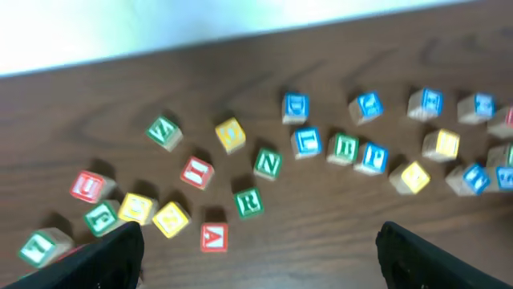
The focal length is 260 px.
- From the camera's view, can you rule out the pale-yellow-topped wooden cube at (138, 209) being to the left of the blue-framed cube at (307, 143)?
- no
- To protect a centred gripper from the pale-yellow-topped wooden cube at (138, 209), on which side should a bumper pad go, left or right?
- left
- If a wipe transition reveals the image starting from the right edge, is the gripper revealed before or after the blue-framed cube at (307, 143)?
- after
